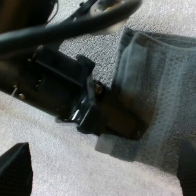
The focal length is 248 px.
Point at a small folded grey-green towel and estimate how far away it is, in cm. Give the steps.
Position in the image: (168, 94)
Endpoints: (152, 166), (182, 36)
Span in the image = √((182 − 152)² + (166 − 36)²) = 133 px
Real span ≈ 16.2 cm
Depth = focal length × real span ÷ span in the image = 248 × 16.2 ÷ 133 = 30.2 cm
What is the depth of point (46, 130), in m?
0.38
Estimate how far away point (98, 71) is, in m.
0.35
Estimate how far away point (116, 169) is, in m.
0.32
